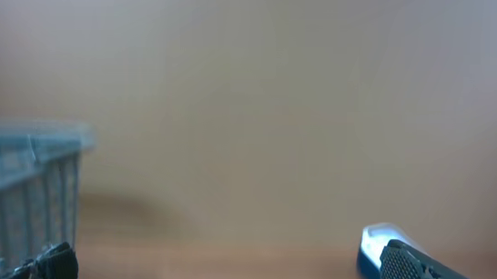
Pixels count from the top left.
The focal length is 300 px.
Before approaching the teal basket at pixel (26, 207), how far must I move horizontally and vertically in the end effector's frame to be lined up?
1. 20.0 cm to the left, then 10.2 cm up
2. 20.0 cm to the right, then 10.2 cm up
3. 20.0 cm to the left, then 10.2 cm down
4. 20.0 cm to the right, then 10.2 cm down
3. 20.0 cm to the left, then 10.2 cm down
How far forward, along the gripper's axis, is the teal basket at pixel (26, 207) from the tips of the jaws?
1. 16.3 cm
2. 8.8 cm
1. 16.3 cm
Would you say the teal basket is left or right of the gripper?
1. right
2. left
2. left
